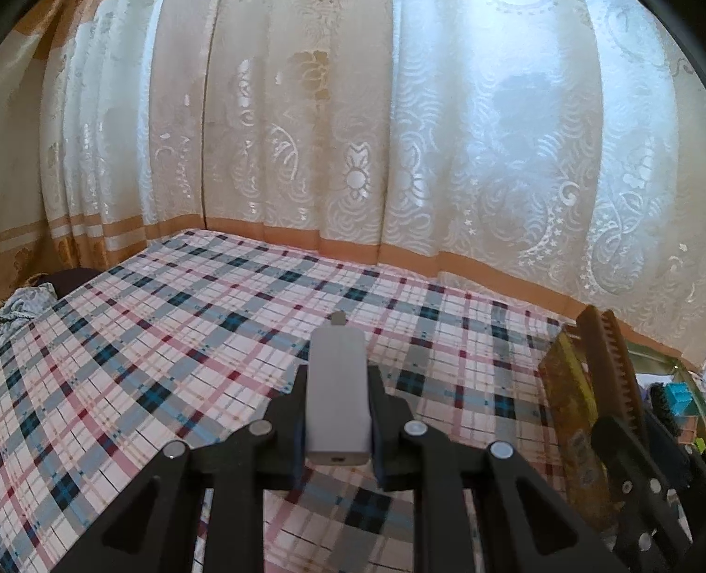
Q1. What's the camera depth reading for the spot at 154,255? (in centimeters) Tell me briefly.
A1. Approximately 35.8cm.

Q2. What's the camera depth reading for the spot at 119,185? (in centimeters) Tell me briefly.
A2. Approximately 42.5cm.

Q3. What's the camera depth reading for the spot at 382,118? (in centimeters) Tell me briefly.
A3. Approximately 28.6cm.

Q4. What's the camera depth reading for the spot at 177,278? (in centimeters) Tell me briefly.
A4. Approximately 30.6cm.

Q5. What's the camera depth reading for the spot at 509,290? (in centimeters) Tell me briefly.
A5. Approximately 34.5cm.

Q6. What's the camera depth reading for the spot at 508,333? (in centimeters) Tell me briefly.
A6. Approximately 28.4cm.

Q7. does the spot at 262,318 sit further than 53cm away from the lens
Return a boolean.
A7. false

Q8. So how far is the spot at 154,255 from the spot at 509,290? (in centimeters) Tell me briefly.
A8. Roughly 51.8cm in a straight line.

